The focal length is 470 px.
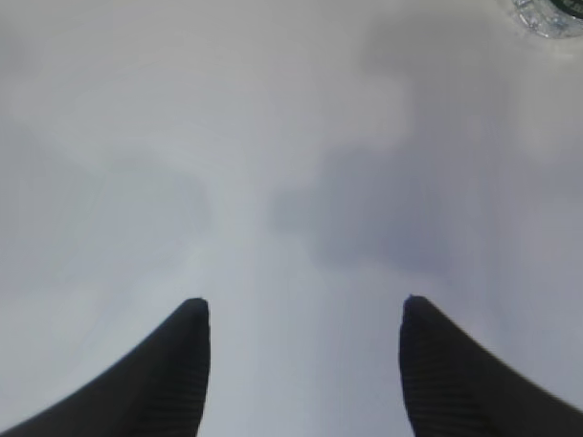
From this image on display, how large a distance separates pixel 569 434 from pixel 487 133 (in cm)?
23.1

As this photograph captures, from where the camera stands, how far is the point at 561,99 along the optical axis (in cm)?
27.4

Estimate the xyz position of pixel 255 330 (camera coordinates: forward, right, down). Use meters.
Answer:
(0.249, -0.019, 0.059)

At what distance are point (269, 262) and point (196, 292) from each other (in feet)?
0.134

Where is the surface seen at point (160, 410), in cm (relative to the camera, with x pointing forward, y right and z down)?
(8.3, -2.3, 3.3)

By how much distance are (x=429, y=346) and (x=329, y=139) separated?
0.590 feet

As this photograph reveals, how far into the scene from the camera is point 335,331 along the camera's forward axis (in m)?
0.252

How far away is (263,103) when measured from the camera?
26.1cm

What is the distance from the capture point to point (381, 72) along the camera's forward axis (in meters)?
0.268

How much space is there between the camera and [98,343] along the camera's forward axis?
24.3cm

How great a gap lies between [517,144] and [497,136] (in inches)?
0.50

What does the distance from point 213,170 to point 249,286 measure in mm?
65

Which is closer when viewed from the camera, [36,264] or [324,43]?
[36,264]

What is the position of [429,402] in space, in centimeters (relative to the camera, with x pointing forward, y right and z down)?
(9.8, 2.8, 3.8)

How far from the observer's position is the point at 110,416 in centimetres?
7.1

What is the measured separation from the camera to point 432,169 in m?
0.264

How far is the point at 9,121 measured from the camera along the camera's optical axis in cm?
25.0

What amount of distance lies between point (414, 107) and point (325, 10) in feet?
0.247

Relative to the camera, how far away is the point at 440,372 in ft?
0.300

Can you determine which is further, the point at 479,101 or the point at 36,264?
the point at 479,101
